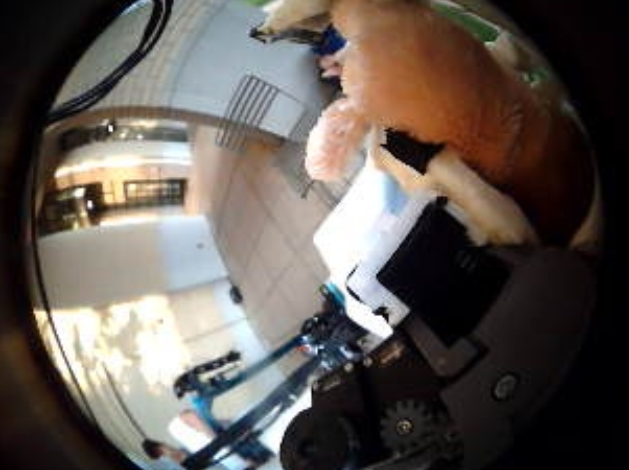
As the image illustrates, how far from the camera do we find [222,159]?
2.71m

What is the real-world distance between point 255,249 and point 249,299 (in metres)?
1.03

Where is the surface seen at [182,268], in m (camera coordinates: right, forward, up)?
(-2.646, 2.585, -0.697)

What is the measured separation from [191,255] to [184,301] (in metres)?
1.02

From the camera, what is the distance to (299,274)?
1667 millimetres

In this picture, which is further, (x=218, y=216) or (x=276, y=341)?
(x=218, y=216)

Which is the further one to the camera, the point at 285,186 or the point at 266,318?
the point at 266,318

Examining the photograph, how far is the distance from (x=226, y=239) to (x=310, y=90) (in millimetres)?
2787

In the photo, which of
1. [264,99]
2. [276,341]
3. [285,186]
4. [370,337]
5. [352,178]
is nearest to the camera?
[370,337]

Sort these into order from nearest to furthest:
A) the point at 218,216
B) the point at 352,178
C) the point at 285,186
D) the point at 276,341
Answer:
the point at 352,178, the point at 285,186, the point at 276,341, the point at 218,216

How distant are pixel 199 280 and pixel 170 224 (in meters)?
1.70

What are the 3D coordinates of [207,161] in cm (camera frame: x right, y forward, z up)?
(-269.8, 330.1, 183.6)

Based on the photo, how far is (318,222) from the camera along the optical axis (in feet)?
4.68

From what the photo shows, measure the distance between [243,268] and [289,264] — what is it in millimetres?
1207

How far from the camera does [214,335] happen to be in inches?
86.22

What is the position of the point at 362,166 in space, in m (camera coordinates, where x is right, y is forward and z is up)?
(0.358, 1.093, 0.510)

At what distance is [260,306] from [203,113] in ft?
8.20

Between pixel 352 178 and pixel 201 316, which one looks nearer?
pixel 352 178

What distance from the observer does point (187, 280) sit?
2.50 m

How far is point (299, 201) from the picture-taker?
1.54 meters

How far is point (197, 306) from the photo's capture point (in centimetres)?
234.5

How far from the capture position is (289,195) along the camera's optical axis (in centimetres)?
162.2

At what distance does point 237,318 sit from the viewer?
2.62 meters
